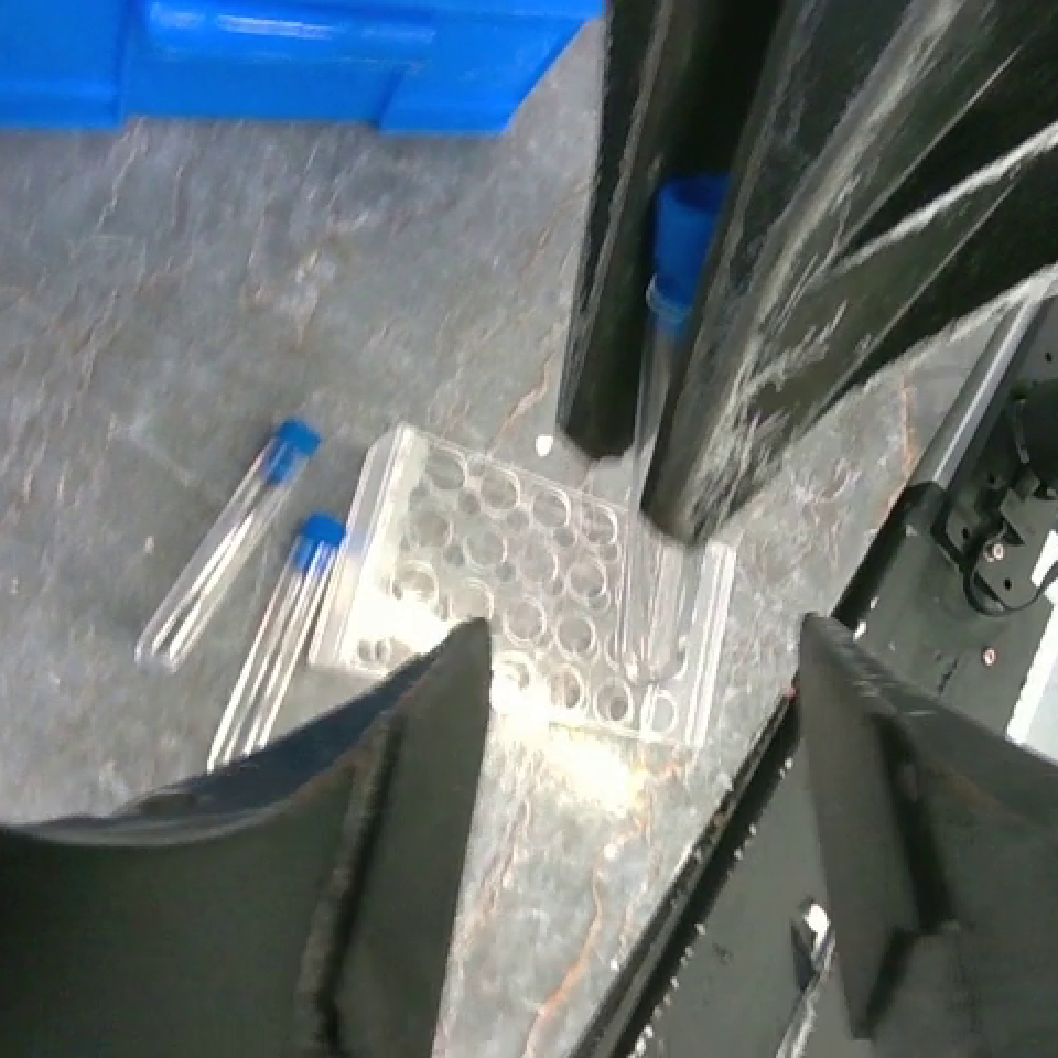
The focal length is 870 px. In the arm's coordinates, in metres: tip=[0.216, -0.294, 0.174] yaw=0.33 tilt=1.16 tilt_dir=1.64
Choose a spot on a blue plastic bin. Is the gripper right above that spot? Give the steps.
Blue plastic bin: at (20, 65)
Spot straight below the gripper: (395, 678)
Error right in the image: about -0.119 m
Error up in the image: about 0.156 m
Image right, in the arm's axes = (cos(yaw), sin(yaw)) = (cos(0.33), sin(0.33)) = (0.946, 0.324)
Image up, in the arm's axes = (-sin(yaw), cos(yaw)) = (-0.324, 0.946)
Move = error right * image right + error up * image up = -0.119 * (0.946, 0.324) + 0.156 * (-0.324, 0.946) = (-0.163, 0.109) m
Target = tip + move = (0.216, -0.294) + (-0.163, 0.109) = (0.053, -0.185) m
Length of the move = sqrt((-0.163)^2 + 0.109^2) = 0.196 m
Lined up (within 0.02 m)? 0.196 >= 0.02, so no
